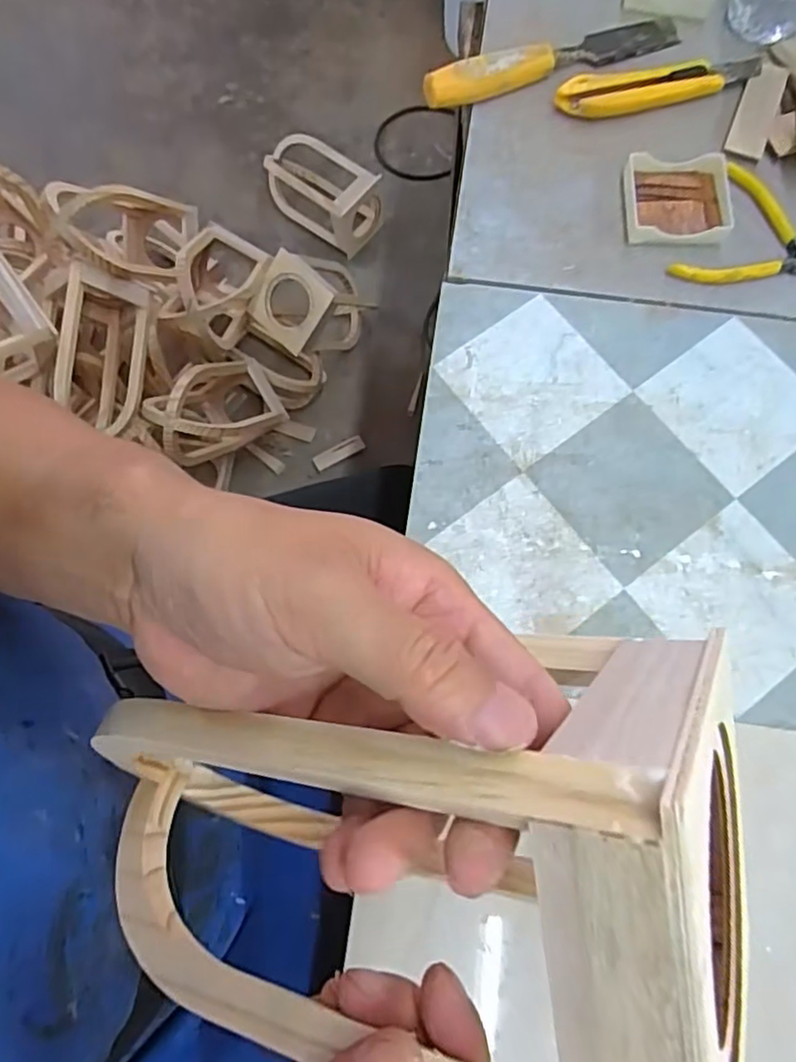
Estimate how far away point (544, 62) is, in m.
0.520
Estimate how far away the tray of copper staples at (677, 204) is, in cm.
50.2
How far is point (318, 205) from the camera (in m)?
1.270
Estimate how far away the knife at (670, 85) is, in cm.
52.3
